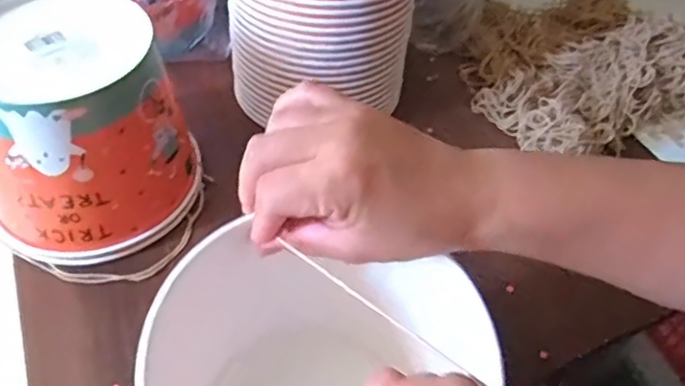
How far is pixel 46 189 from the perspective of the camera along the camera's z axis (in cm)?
41.6

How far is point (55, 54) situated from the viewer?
412mm

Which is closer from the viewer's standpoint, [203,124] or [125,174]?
[125,174]

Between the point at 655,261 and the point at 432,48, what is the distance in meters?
0.423

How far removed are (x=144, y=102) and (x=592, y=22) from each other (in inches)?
20.35

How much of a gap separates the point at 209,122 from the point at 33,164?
221 millimetres

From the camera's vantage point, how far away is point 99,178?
42.4cm

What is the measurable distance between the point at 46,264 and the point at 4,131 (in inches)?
4.77

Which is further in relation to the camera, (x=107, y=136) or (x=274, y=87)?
(x=274, y=87)

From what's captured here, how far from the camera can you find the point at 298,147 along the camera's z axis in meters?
0.279

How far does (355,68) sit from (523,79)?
184 millimetres

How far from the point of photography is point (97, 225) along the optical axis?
44.2 centimetres

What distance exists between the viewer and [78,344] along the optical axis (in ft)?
1.402

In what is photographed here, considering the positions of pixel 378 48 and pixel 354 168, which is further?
pixel 378 48

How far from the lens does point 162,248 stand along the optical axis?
0.479 m

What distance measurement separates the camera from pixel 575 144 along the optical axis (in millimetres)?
535

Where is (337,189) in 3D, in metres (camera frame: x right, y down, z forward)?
(-0.002, -0.002, 0.259)

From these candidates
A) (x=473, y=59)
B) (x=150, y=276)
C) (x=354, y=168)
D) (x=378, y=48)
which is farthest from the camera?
(x=473, y=59)

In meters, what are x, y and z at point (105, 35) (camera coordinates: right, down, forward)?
(-0.166, -0.110, 0.423)

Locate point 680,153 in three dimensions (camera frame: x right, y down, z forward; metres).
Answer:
(0.347, -0.041, 0.610)

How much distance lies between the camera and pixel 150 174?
0.453m

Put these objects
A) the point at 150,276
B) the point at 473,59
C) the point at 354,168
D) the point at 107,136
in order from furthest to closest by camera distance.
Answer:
1. the point at 473,59
2. the point at 150,276
3. the point at 107,136
4. the point at 354,168

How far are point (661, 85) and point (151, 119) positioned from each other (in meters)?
0.510
